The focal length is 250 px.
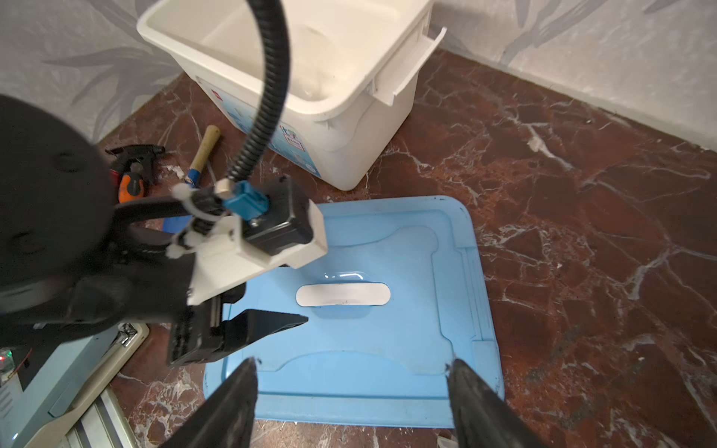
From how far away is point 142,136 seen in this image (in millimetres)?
501

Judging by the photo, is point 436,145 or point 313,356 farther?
point 436,145

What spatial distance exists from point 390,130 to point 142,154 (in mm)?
438

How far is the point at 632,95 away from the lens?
1.201 feet

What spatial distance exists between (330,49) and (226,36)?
0.541 ft

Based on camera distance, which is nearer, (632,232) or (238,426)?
(238,426)

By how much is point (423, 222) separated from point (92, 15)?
2.281 ft

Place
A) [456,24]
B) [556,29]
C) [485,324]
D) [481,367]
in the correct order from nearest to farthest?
[481,367] < [485,324] < [556,29] < [456,24]

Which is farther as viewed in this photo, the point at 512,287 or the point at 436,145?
the point at 436,145

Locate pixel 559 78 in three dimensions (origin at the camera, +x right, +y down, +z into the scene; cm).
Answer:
(34.2, -22.3, 40.9)

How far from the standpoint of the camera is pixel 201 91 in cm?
52.6

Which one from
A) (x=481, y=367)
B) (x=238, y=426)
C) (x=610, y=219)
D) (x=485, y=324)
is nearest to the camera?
(x=238, y=426)

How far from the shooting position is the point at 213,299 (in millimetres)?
163

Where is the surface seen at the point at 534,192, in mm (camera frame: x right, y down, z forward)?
(246, -42, 334)

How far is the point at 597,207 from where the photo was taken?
0.31m

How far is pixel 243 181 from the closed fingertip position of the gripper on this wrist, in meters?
0.09

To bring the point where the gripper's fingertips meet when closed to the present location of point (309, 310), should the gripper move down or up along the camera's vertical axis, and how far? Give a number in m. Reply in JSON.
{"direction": "down", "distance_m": 0.048}

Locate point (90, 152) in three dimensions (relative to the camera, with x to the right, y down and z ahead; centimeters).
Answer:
(-9.4, -2.5, 9.2)

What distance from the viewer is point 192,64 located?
0.904ft

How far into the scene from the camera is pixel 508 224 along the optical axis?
32.4 cm

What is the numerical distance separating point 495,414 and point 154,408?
39.9 centimetres

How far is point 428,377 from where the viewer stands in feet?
0.87

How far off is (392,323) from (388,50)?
0.859ft

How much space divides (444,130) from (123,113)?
0.69 metres

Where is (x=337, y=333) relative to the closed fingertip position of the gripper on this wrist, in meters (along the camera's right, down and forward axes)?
(-0.012, 0.069, 0.203)

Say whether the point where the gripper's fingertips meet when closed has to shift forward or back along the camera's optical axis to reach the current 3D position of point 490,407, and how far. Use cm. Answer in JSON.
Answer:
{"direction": "back", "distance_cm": 2.6}

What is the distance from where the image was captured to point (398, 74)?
240 millimetres
